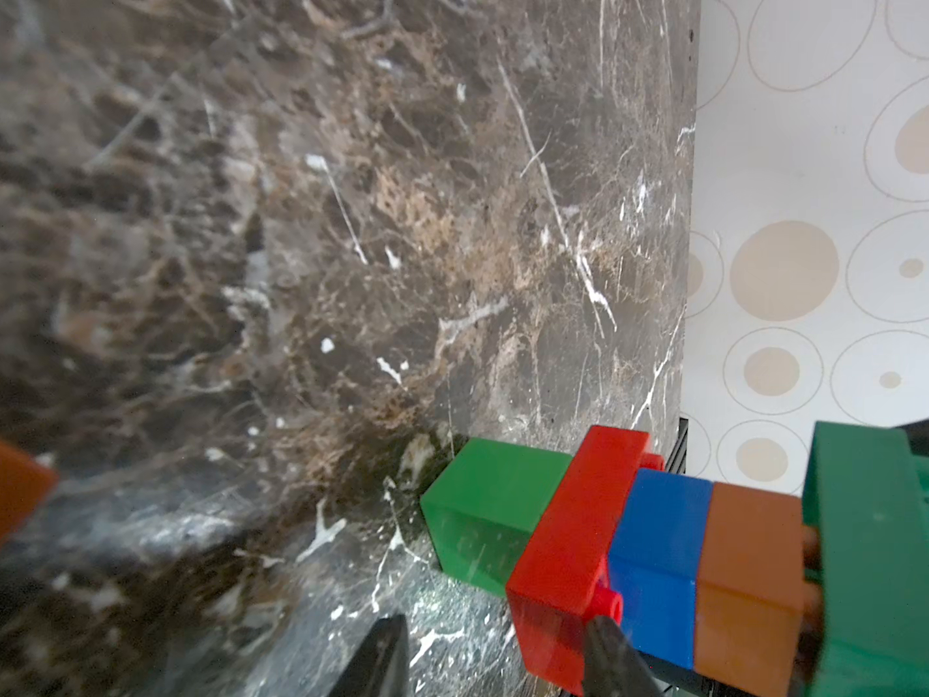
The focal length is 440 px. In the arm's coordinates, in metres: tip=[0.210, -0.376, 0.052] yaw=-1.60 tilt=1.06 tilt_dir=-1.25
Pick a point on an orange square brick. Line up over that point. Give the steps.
Orange square brick: pixel (747, 629)
Spot straight below the gripper: (357, 581)
Gap right in the image: about 0.026 m
Gap up in the image: about 0.004 m
Image right, in the arm's axes = (cos(yaw), sin(yaw)) = (cos(-1.60), sin(-1.60)) = (-0.029, -1.000)
Image up, in the arm's axes = (-sin(yaw), cos(yaw)) = (1.000, -0.029)
Move = gap right * image right + gap up * image up = 0.026 * (-0.029, -1.000) + 0.004 * (1.000, -0.029) = (0.003, -0.026) m
Goal = tip + move = (0.210, -0.376) + (0.003, -0.026) = (0.213, -0.402) m
Distance to move = sqrt(0.003^2 + (-0.026)^2) = 0.026 m
Lined up already (within 0.02 m)? 0.026 >= 0.02, so no
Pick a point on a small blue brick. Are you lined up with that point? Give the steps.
Small blue brick: pixel (656, 545)
Spot straight below the gripper: (357, 581)
Gap right in the image: about 0.029 m
Gap up in the image: about 0.015 m
Image right, in the arm's axes = (cos(yaw), sin(yaw)) = (cos(-1.60), sin(-1.60)) = (-0.029, -1.000)
Image up, in the arm's axes = (-sin(yaw), cos(yaw)) = (1.000, -0.029)
Move = gap right * image right + gap up * image up = 0.029 * (-0.029, -1.000) + 0.015 * (1.000, -0.029) = (0.014, -0.029) m
Goal = tip + move = (0.210, -0.376) + (0.014, -0.029) = (0.224, -0.405) m
Distance to move = sqrt(0.014^2 + (-0.029)^2) = 0.032 m
Lined up (within 0.02 m)? 0.032 >= 0.02, so no
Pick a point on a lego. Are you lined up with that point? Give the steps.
Lego: pixel (482, 504)
Spot straight below the gripper: (357, 581)
Gap right in the image: about 0.030 m
Gap up in the image: about 0.014 m
Image right, in the arm's axes = (cos(yaw), sin(yaw)) = (cos(-1.60), sin(-1.60)) = (-0.029, -1.000)
Image up, in the arm's axes = (-sin(yaw), cos(yaw)) = (1.000, -0.029)
Move = gap right * image right + gap up * image up = 0.030 * (-0.029, -1.000) + 0.014 * (1.000, -0.029) = (0.013, -0.030) m
Goal = tip + move = (0.210, -0.376) + (0.013, -0.030) = (0.223, -0.406) m
Distance to move = sqrt(0.013^2 + (-0.030)^2) = 0.033 m
Lined up (within 0.02 m)? 0.033 >= 0.02, so no
